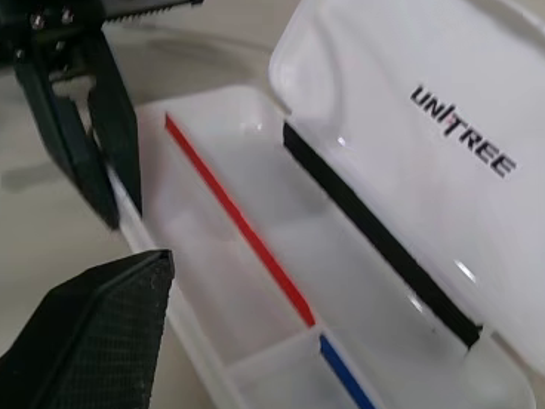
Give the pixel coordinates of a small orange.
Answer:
Not in view
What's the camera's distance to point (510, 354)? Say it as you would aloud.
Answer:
Twenty centimetres
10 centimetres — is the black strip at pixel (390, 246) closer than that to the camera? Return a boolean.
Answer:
False
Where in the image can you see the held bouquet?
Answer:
No held bouquet in this image
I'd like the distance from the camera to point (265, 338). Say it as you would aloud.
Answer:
Twenty-one centimetres
